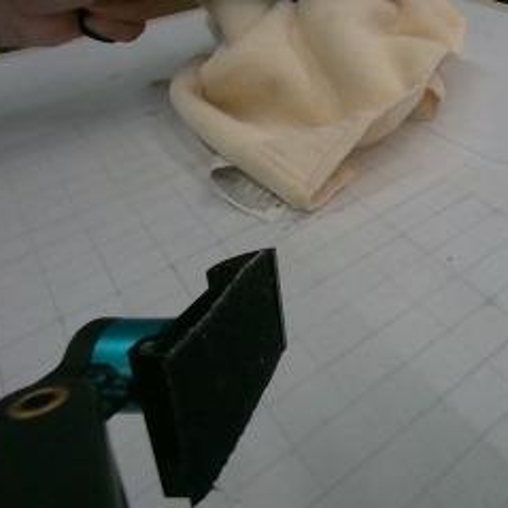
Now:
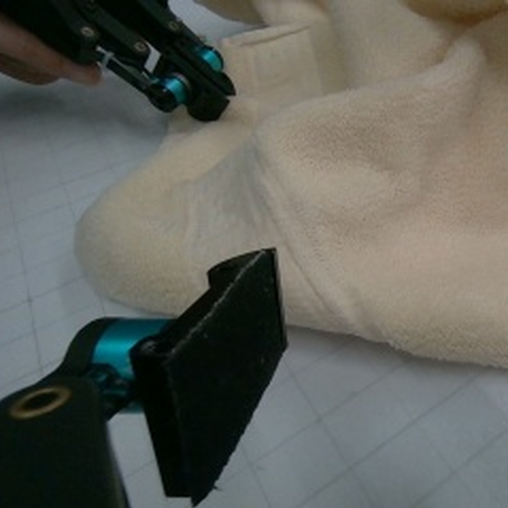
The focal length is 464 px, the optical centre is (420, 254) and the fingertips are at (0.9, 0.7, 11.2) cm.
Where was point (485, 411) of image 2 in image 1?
[453, 428]
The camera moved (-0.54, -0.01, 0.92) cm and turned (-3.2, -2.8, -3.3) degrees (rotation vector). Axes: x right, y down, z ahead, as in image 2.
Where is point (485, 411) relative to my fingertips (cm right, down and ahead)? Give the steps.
Match in image 1: (453, 428)
Lens distortion: small
Without the rotation = (453, 428) rotated by (3.2, 2.8, 3.3) degrees = (466, 402)
Shift in x = 466 - 485 = -19 px
Pixels from centre = 466 - 420 = 46 px
Depth = (focal length * move right - pixels from centre * move ahead) / shift = (464 * (-0.54) - 46 * 0.92) / (-19) = (-250.56 - 42.32) / (-19) = -292.88 / (-19) = 15.4 cm
Right of the camera = (x - centre x) * depth / focal length = (485 - 420) * 15.4 / 464 = 2.2 cm
Down from the camera = (y - centre y) * depth / focal length = (411 - 254) * 15.4 / 464 = 5.2 cm
Offset = (right, down, depth) - fingertips = (2.2, 5.2, 15.4) - (0.9, 0.7, 11.2) = (1.3, 4.5, 4.2) cm
Would closing now pinch that exact spot? no
